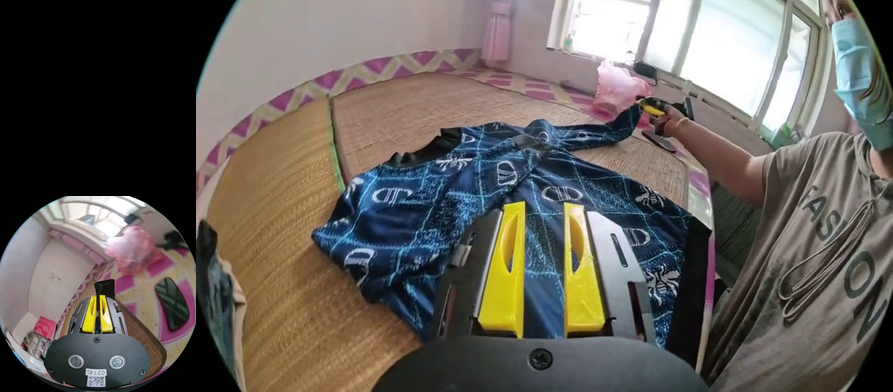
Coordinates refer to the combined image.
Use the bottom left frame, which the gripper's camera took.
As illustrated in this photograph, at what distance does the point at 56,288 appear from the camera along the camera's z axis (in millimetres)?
1941

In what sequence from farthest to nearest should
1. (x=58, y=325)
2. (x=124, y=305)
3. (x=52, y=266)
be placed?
(x=58, y=325), (x=52, y=266), (x=124, y=305)

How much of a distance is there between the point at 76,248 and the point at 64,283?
4.758 ft

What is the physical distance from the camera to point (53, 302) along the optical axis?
2059 millimetres

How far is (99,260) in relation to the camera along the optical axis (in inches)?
72.73

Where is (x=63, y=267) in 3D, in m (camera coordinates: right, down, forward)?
(-1.347, -1.103, 1.814)

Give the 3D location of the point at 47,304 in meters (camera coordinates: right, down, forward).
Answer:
(-2.366, 0.381, 2.032)

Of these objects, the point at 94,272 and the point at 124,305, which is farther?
the point at 94,272

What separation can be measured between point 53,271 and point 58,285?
2.049ft

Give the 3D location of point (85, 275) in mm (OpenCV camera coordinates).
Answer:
(-488, -780, 2085)

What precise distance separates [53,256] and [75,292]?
5.931 feet

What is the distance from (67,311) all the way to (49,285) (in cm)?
133.5

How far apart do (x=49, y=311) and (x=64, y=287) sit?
58.41 inches

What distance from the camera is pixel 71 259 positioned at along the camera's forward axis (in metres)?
1.803

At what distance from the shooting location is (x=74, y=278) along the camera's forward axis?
2031 mm

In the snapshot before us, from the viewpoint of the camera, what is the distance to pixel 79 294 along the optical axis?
2185 millimetres

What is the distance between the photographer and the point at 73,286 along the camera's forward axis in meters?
2.084

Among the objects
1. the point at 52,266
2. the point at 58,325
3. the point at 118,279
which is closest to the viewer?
the point at 118,279

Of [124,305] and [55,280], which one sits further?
[55,280]

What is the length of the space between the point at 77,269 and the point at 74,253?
2.309ft

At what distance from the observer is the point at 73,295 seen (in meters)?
2.159

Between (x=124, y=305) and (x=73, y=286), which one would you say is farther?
(x=73, y=286)

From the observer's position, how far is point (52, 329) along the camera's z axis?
2.023 meters
